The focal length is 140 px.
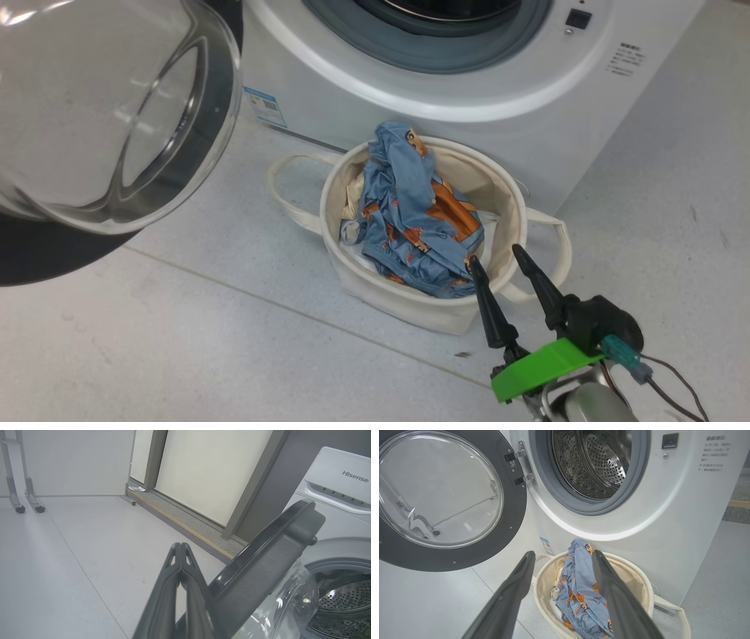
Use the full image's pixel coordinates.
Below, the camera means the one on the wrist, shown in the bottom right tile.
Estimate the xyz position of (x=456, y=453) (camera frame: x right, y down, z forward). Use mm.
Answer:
(-270, -206, 350)

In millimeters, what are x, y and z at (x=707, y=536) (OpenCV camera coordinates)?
(261, 4, 244)

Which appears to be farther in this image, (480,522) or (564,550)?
(564,550)

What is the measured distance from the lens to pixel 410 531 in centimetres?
34.4

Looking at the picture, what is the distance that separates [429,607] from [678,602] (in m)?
1.10

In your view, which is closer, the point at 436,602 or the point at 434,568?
the point at 434,568

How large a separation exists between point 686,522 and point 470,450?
524mm

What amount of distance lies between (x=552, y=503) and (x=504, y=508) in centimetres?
17.1

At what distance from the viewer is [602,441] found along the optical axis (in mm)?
605

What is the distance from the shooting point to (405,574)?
1.05 meters

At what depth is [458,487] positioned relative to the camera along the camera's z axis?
1.240 ft

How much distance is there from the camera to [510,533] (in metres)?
0.53

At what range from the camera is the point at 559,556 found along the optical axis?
48.4 centimetres

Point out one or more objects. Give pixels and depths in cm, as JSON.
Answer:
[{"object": "door", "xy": [509, 517], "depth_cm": 50.4}, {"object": "drum", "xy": [599, 465], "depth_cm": 66.3}]

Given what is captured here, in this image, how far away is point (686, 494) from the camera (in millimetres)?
230

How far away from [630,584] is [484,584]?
738 mm

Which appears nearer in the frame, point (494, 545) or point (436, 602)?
point (494, 545)

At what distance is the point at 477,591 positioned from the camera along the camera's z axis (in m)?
0.74
